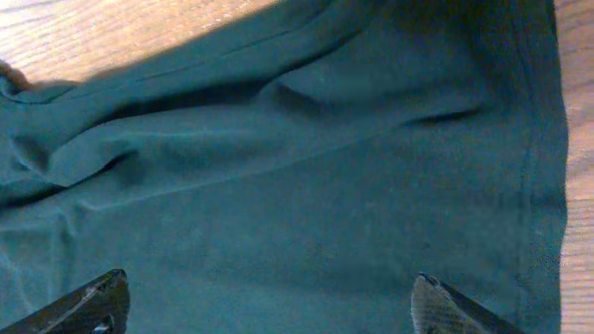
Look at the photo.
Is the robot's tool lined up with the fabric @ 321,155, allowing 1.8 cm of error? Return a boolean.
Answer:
False
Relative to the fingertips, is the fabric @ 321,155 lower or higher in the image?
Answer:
Higher
